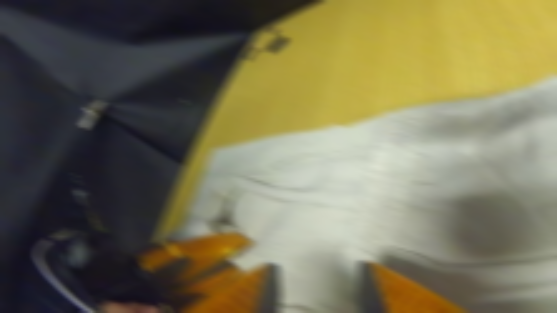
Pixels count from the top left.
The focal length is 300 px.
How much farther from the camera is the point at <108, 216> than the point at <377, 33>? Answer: 53.0 centimeters
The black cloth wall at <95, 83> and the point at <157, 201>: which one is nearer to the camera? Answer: the black cloth wall at <95, 83>
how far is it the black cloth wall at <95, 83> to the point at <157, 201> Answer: 58.0 centimeters
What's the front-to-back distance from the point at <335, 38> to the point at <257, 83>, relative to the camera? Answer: 15.2 centimeters
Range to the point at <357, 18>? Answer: 45.7 centimeters
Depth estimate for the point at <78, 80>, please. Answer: 66.4 centimeters
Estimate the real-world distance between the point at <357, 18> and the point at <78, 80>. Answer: 75.9 centimeters
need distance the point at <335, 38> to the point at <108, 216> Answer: 101.0 centimeters
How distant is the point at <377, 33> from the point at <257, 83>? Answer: 30.8 centimeters
